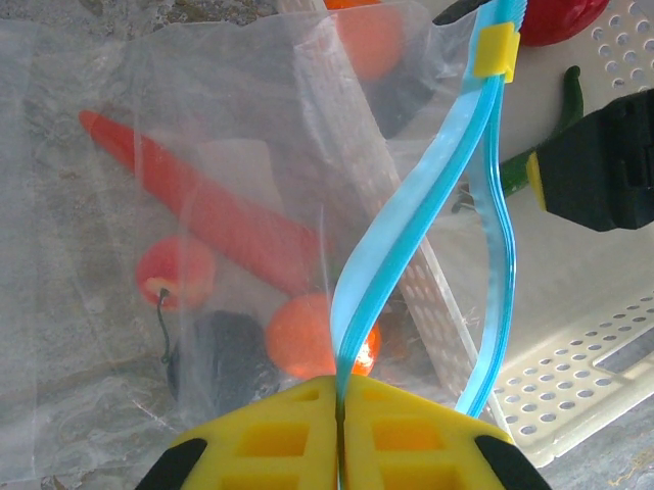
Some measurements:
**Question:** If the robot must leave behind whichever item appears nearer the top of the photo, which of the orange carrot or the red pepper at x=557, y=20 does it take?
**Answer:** the orange carrot

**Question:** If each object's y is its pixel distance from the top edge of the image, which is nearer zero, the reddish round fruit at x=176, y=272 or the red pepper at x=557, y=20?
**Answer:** the red pepper

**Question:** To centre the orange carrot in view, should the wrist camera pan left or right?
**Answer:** left

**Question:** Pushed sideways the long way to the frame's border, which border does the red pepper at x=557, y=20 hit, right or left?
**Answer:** left

